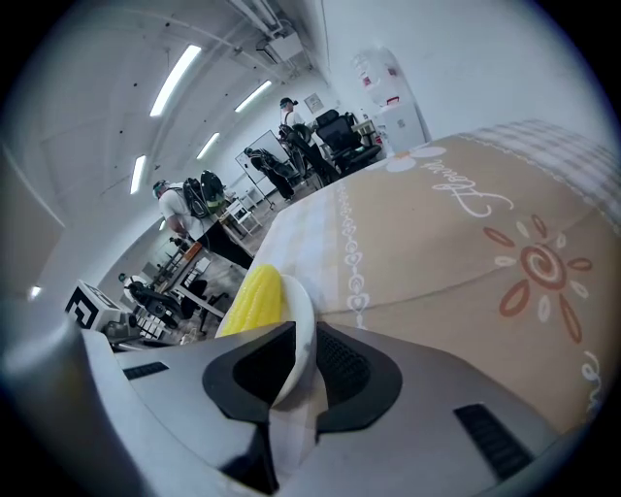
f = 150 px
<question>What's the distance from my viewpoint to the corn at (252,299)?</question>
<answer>approx. 0.12 m</answer>
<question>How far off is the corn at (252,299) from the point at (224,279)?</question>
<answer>approx. 2.78 m</answer>
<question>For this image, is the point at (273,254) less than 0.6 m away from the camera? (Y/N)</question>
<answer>Y</answer>
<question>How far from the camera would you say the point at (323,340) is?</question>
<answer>approx. 0.09 m</answer>
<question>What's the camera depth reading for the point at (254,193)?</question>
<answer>approx. 4.40 m</answer>
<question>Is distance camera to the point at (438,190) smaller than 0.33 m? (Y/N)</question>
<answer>Y</answer>
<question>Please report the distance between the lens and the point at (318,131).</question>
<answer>approx. 1.71 m</answer>
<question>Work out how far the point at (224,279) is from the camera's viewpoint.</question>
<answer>approx. 2.43 m</answer>
